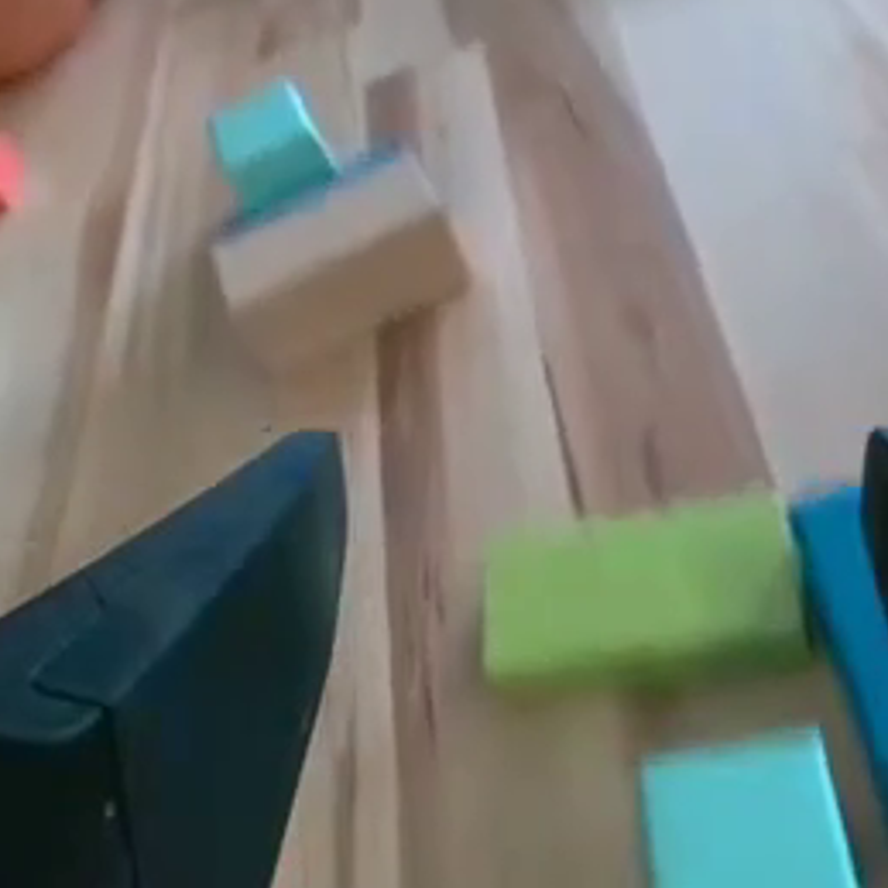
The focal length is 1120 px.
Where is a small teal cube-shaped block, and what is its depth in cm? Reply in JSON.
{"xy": [738, 797], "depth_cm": 16.9}
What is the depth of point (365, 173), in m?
0.304
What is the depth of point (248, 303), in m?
0.284
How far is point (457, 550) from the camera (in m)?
0.249
